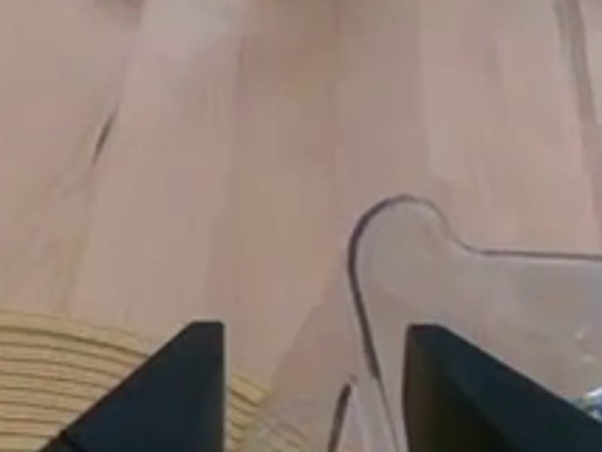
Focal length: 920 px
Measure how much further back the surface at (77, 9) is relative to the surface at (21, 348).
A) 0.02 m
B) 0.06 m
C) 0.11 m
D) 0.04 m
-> C
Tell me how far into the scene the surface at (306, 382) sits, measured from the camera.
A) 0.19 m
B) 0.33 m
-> B
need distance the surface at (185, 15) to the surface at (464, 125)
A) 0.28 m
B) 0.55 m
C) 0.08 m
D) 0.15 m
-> D
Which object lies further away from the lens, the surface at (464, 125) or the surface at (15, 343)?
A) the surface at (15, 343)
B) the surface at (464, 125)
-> B
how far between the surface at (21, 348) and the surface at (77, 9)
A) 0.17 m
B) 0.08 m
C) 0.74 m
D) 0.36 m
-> A
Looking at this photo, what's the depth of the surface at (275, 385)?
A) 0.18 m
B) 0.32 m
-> B
